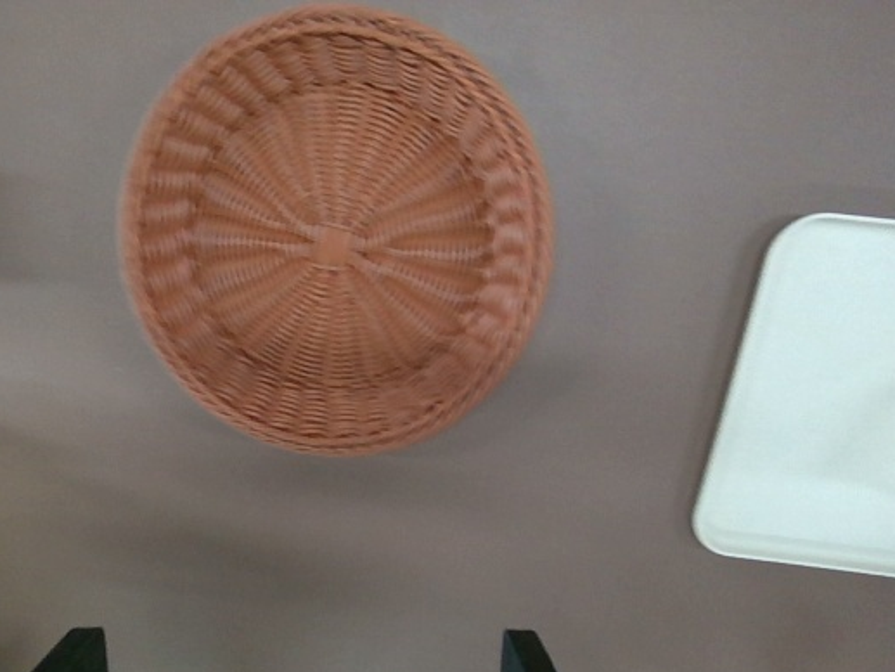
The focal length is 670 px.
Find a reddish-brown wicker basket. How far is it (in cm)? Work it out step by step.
Location: (338, 208)
Opposite edges: (122, 231), (551, 231)
Size in the image = 551 - 122 = 429 px
Real size ~ 28.9 cm
Distance from the camera = focal length * real size / size in the image = 670 * 28.9 / 429 = 45.1 cm
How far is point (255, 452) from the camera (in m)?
0.562
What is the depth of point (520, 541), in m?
0.564
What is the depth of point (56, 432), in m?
0.574
